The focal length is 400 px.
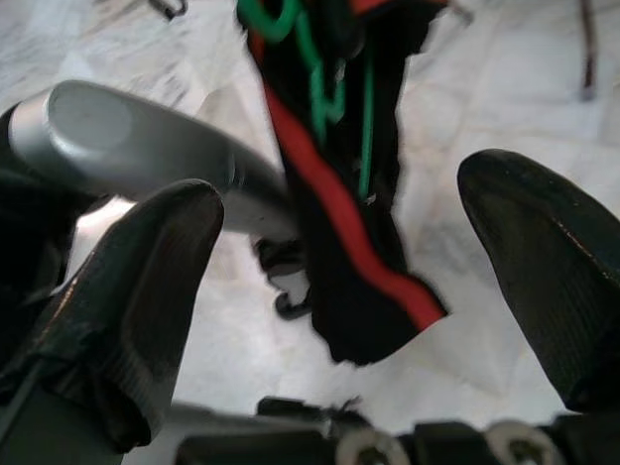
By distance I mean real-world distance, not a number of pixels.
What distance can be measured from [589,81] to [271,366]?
870 mm

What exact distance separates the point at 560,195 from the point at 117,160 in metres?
0.273

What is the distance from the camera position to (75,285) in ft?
0.208

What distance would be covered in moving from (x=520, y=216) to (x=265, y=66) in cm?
18.0

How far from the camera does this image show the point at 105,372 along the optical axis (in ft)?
0.228

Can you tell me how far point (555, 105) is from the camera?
0.821 m

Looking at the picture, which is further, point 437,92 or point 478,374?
point 437,92

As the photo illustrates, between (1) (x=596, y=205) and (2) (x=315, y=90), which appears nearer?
(1) (x=596, y=205)

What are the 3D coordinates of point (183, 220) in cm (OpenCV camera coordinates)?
(-2.4, -0.2, 7.6)

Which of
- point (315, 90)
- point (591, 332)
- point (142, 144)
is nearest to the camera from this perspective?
point (591, 332)

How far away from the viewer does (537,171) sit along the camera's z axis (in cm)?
7.8

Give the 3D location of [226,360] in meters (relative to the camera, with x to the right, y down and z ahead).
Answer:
(-0.169, 0.259, 0.812)

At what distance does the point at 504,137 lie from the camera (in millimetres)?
823

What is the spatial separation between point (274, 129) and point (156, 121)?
0.108 meters

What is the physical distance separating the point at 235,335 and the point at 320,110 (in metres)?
0.673

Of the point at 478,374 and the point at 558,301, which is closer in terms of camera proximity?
the point at 558,301

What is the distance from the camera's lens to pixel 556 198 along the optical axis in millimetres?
70

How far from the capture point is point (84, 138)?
0.259m

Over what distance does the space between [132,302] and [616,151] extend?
968mm

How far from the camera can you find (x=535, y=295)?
0.243 feet

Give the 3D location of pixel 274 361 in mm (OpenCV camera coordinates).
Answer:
(-70, 252, 782)

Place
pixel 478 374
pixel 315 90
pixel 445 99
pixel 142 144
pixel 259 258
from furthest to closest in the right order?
pixel 445 99, pixel 478 374, pixel 259 258, pixel 142 144, pixel 315 90

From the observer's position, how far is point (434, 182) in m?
0.820
